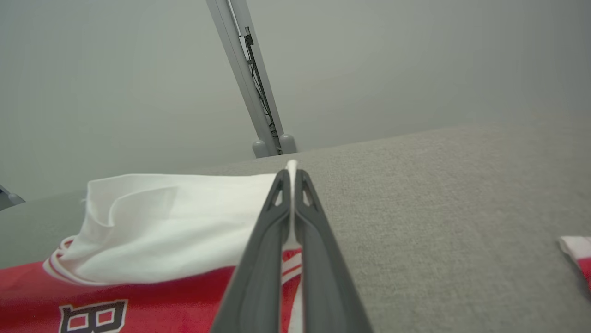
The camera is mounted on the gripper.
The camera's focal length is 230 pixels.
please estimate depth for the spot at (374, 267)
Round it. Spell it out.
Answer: Fifteen centimetres.
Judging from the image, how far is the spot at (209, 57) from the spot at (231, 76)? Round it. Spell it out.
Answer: Six centimetres.
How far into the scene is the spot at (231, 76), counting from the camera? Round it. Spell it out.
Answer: Fifty-two centimetres.
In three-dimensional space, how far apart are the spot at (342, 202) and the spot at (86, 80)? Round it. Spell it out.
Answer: Sixty-seven centimetres.
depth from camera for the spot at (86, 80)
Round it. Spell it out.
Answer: Fifty-two centimetres.
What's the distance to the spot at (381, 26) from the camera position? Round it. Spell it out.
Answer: Forty-five centimetres.
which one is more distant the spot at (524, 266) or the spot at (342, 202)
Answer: The spot at (342, 202).
